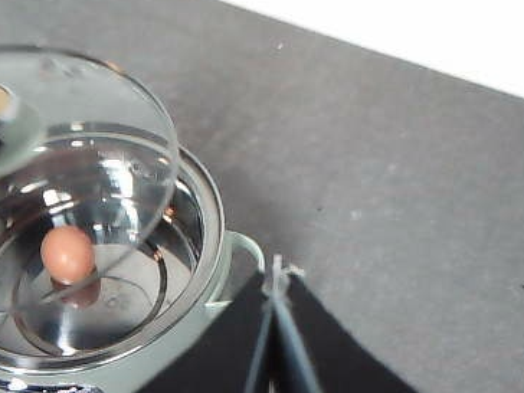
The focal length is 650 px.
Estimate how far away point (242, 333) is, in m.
0.099
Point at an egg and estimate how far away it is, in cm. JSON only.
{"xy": [65, 249], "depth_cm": 54.3}
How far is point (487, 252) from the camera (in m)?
0.684
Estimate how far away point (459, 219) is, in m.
0.708
